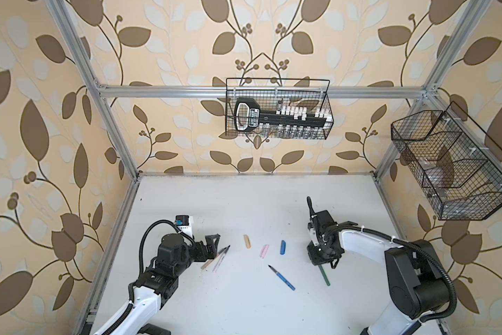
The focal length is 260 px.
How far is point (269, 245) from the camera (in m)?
0.98
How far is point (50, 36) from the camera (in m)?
0.75
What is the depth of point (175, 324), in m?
0.83
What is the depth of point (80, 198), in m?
0.87
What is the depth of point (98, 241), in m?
0.98
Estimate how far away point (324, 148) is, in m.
1.14
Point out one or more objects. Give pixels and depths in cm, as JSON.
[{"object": "black tool in basket", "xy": [249, 114], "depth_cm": 84.5}, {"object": "pink pen cap", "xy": [264, 249], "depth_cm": 96.6}]
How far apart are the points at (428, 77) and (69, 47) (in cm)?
119.6
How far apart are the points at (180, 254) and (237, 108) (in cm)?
48.7
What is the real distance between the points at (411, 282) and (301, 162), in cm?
80.4
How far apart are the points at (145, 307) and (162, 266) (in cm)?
11.5
